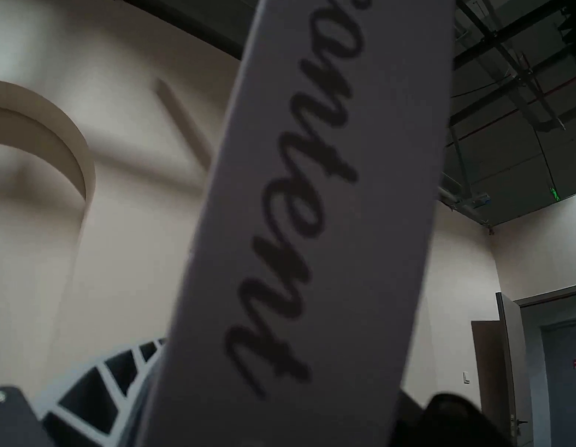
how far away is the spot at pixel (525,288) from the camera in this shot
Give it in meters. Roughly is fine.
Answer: 3.60 meters
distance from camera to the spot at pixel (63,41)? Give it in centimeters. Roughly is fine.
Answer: 142 centimeters
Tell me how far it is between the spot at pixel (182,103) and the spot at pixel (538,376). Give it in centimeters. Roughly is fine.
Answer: 564 centimeters
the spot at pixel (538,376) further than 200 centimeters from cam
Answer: yep
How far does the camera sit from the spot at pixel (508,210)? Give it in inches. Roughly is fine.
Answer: 212 inches
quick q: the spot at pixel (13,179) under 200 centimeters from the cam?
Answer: yep
